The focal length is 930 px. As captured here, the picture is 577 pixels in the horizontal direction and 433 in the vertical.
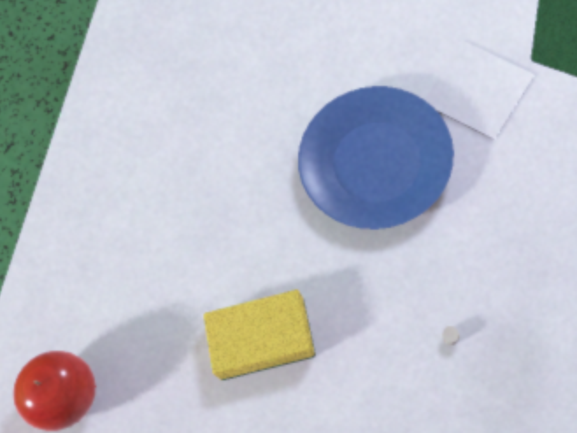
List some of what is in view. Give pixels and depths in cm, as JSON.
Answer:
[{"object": "sponge", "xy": [258, 335], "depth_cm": 90.9}]

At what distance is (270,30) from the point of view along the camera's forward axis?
1064 millimetres

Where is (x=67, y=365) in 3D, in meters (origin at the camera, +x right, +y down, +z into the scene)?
(-0.208, 0.140, 0.903)

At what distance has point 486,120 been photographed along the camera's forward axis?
0.98 meters

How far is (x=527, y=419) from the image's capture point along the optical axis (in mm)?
868

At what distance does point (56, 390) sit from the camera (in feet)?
2.92

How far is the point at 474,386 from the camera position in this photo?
2.910ft

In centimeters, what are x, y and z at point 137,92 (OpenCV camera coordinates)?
(-17.1, -14.2, 106.6)

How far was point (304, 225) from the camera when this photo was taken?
975 mm

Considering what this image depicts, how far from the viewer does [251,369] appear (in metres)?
0.91

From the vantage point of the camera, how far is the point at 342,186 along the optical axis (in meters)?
0.98
